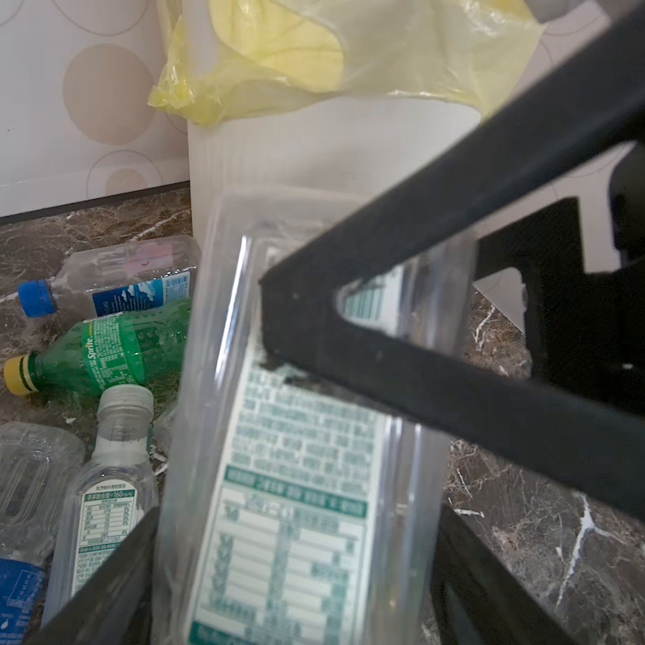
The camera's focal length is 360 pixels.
Assuming x increases rightward, does the yellow cap located at <14, 372> have a larger x-coordinate than the image's centre pixel?
[1] no
[2] yes

[1] no

To swap the places of the green bottle located at <129, 345> and the yellow cap located at <14, 372>, which way in the image must the green bottle located at <129, 345> move, left or right?
[1] right
[2] left

[2] left

